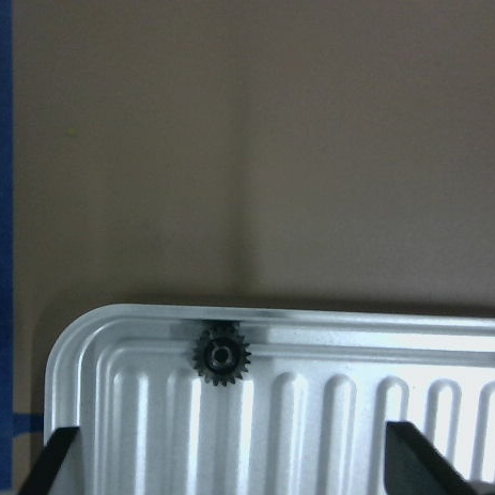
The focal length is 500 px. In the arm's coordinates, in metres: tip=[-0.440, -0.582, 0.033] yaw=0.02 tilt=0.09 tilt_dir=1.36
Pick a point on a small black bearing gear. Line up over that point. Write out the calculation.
Small black bearing gear: at (220, 355)
Spot straight below the gripper: (223, 404)
Gap right in the image ≈ -0.002 m
Gap up in the image ≈ 0.021 m
Image right, in the arm's axes = (cos(yaw), sin(yaw)) = (cos(0.02), sin(0.02)) = (1.000, 0.020)
Image up, in the arm's axes = (-sin(yaw), cos(yaw)) = (-0.020, 1.000)
Move = gap right × image right + gap up × image up = -0.002 × (1.000, 0.020) + 0.021 × (-0.020, 1.000) = (-0.002, 0.021) m
New position = tip + move = (-0.440, -0.582) + (-0.002, 0.021) = (-0.442, -0.561) m
Length of the move = √((-0.002)² + 0.021²) = 0.021 m
Lined up already (within 0.02 m)? 0.021 ≥ 0.02, so no
